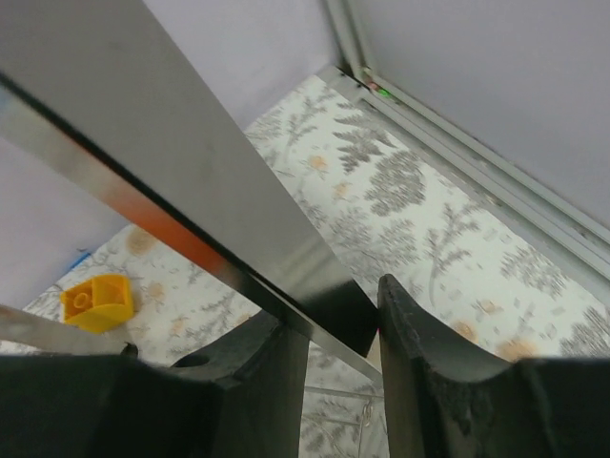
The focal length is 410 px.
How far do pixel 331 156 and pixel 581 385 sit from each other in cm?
37.8

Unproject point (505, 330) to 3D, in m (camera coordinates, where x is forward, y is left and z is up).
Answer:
(0.273, -0.140, -0.071)

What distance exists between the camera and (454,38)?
0.303 m

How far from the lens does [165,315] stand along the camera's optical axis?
0.383 metres

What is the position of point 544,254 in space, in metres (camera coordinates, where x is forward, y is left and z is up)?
(0.288, -0.177, -0.019)

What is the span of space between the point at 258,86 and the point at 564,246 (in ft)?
1.095

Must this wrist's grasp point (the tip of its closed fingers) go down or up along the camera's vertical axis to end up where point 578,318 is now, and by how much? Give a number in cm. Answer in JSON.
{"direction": "down", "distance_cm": 4.0}

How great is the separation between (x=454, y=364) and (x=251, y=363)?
3.5 cm

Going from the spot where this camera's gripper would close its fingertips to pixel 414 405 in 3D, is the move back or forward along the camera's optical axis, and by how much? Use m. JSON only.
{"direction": "back", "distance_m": 0.089}

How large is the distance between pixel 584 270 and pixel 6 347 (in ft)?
1.753

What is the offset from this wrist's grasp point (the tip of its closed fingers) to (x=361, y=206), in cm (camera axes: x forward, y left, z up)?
(21.2, -3.7, 4.0)

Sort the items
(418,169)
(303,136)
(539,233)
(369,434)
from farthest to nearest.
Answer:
(303,136)
(418,169)
(539,233)
(369,434)

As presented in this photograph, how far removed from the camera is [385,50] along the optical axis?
0.403 meters

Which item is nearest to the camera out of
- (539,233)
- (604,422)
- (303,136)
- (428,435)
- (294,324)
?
(604,422)

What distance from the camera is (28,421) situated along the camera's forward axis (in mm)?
33

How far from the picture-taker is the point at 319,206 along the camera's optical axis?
37.7cm

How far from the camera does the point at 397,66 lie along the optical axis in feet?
1.321

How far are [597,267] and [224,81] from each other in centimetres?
36.9

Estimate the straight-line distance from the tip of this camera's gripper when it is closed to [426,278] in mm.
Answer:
181

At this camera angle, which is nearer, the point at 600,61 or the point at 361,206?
the point at 600,61

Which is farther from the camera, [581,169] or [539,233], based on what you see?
[539,233]

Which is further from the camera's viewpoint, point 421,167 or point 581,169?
point 421,167

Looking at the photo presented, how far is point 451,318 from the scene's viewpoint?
0.290m

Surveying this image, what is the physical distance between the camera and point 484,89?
312 millimetres

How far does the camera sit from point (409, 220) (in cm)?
33.7

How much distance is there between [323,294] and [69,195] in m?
0.383

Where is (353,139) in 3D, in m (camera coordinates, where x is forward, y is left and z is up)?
(0.398, -0.047, 0.086)
